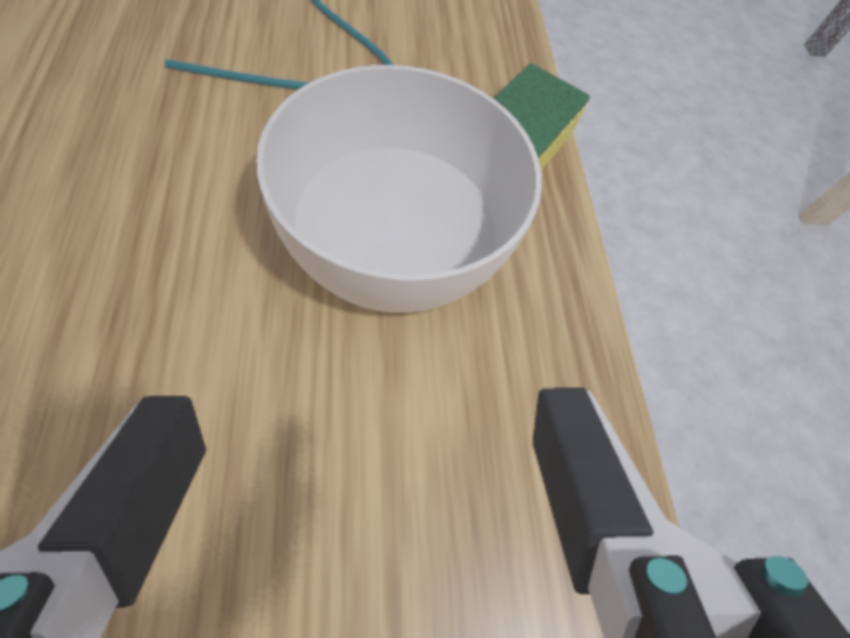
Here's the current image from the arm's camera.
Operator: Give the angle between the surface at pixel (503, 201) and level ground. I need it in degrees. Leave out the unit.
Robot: 72
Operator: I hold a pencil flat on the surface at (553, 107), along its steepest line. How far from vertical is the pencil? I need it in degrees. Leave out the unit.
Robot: 90
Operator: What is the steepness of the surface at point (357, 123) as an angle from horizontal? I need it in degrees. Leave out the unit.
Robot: 74
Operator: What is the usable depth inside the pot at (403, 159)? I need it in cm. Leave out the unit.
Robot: 6
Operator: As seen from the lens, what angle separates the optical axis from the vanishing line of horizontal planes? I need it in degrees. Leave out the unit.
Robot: 62
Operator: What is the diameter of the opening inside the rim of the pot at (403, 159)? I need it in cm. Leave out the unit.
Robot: 16
